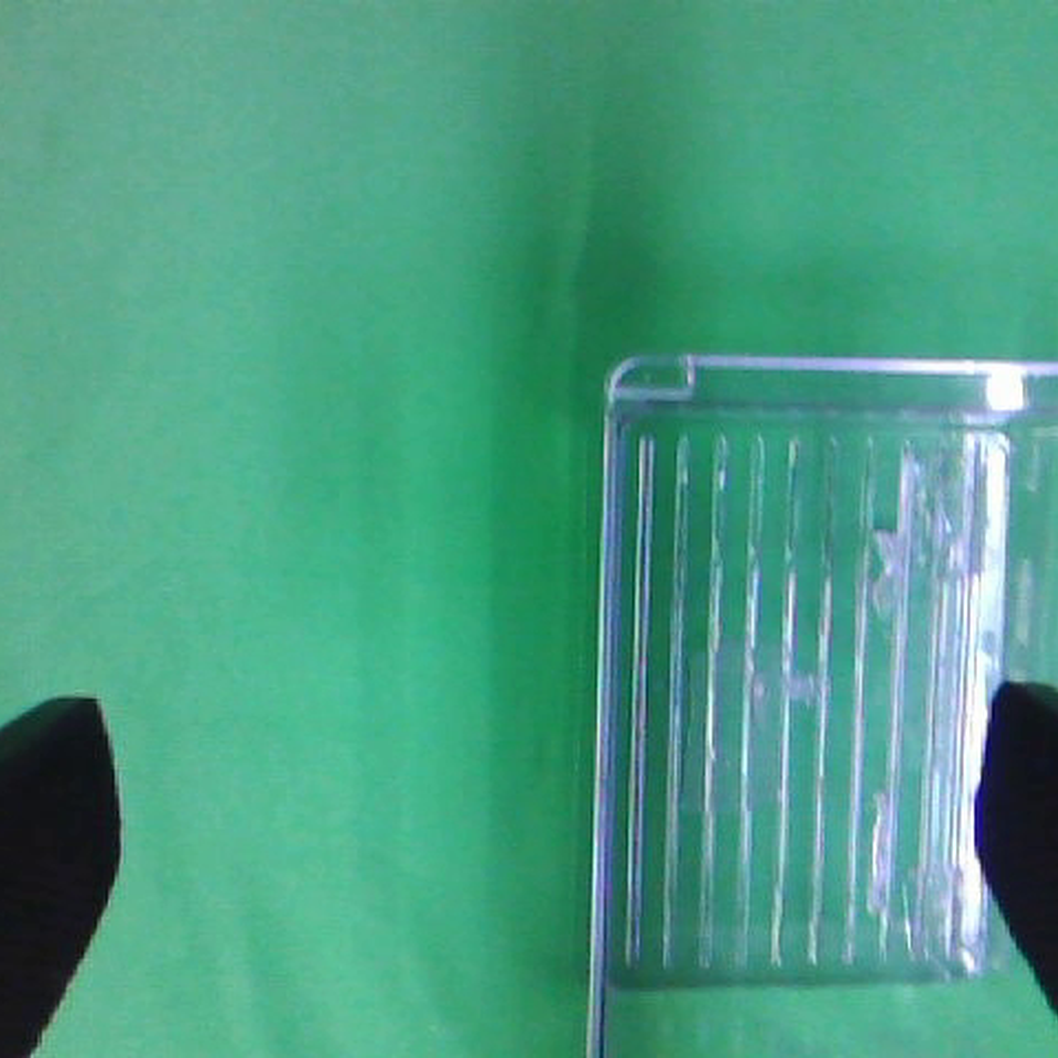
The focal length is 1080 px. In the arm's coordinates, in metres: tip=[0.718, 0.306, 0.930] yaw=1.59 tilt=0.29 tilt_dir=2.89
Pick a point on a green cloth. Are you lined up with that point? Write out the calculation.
Green cloth: pixel (245, 303)
Going straight down, the gripper lands at: (479, 531)
Offset right in the image ≈ -0.066 m
Offset up in the image ≈ 0.064 m
Image right, in the arm's axes = (cos(yaw), sin(yaw)) = (cos(1.59), sin(1.59)) = (-0.019, 1.000)
Image up, in the arm's axes = (-sin(yaw), cos(yaw)) = (-1.000, -0.019)
Move = offset right * image right + offset up * image up = -0.066 * (-0.019, 1.000) + 0.064 * (-1.000, -0.019) = (-0.063, -0.067) m
Goal = tip + move = (0.718, 0.306) + (-0.063, -0.067) = (0.655, 0.239) m
Length of the move = sqrt((-0.063)^2 + (-0.067)^2) = 0.092 m
Lined up (within 0.02 m)? 0.092 >= 0.02, so no
